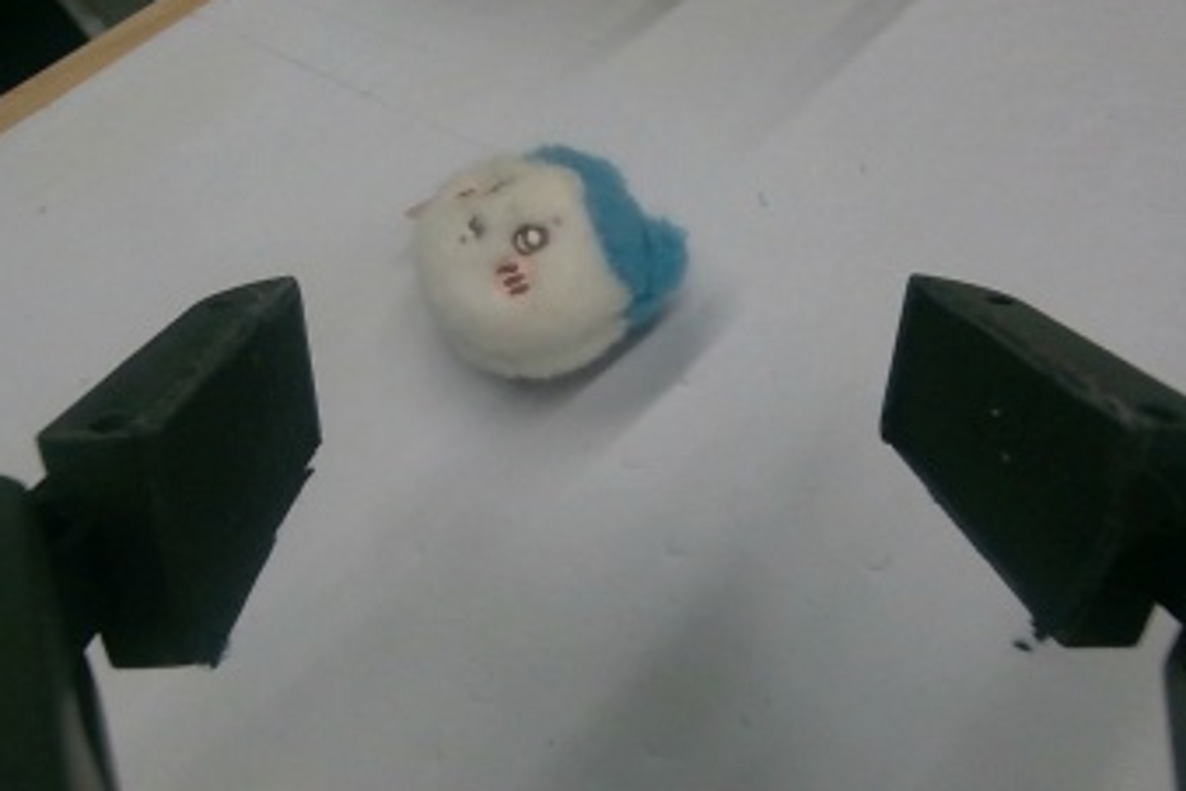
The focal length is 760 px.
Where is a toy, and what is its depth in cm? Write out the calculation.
Location: (544, 260)
Opposite edges: (442, 324), (631, 198)
Span in pixels = √((631 - 442)² + (324 - 198)²) = 227 px
Actual span ≈ 5.0 cm
Distance = focal length × actual span / span in pixels = 760 × 5.0 / 227 = 16.7 cm
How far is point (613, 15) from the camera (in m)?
0.27
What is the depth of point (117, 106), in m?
0.32
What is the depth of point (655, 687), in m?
0.14
